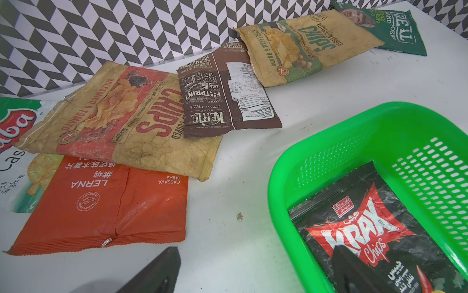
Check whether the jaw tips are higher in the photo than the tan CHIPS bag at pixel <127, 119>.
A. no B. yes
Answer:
A
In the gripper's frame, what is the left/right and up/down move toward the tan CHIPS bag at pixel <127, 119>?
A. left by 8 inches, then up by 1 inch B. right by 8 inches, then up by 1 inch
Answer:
A
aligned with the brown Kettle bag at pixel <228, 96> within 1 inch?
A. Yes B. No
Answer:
B
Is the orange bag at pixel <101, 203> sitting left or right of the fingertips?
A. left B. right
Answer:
A
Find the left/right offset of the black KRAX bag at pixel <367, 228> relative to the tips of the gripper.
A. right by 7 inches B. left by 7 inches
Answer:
A
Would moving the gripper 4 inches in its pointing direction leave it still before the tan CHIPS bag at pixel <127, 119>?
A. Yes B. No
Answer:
A
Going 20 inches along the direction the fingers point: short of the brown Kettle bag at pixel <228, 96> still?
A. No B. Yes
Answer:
A
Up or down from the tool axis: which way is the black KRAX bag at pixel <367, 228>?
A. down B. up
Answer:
A
